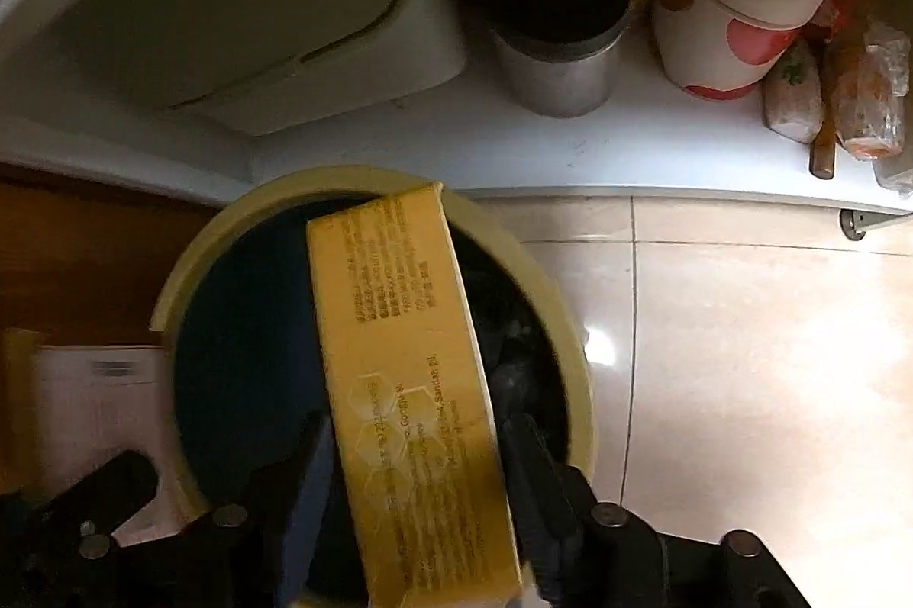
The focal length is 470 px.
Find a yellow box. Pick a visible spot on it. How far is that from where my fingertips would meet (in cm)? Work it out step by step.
Where the fingertips would meet: at (420, 438), depth: about 12.9 cm
Yellow box: at (402, 359), depth: about 11.7 cm
Forward = object depth - fingertip depth = 11.7 - 12.9 = -1.2 cm
Right of the fingertips: about -0.5 cm
Down from the fingertips: about -2.4 cm
Total distance = sqrt(forward^2 + right^2 + down^2) = sqrt((-1.2)^2 + (-0.5)^2 + (-2.4)^2) = 2.7 cm
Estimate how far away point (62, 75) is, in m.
0.169
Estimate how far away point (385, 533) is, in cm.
10.6
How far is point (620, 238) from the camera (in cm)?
38.0
